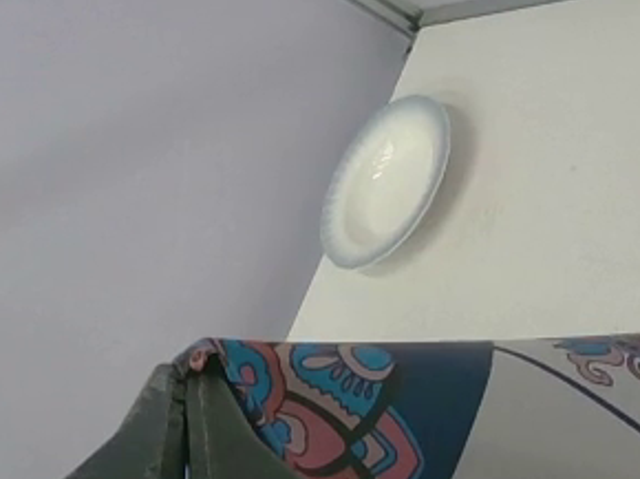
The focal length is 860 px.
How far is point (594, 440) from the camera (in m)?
0.166
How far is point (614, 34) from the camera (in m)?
0.770
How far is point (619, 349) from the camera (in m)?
0.189
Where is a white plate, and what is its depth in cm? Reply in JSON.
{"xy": [391, 171], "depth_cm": 98.1}
